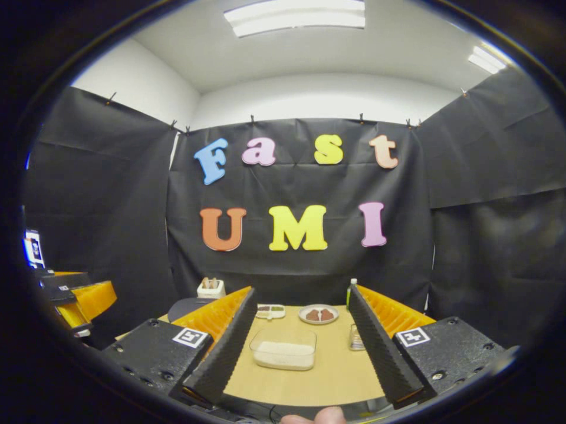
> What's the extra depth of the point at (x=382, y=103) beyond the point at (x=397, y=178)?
0.38 meters
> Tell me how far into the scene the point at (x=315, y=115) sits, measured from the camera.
1.35 meters
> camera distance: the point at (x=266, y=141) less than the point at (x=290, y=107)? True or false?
true
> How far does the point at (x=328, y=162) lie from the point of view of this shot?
1.20 meters
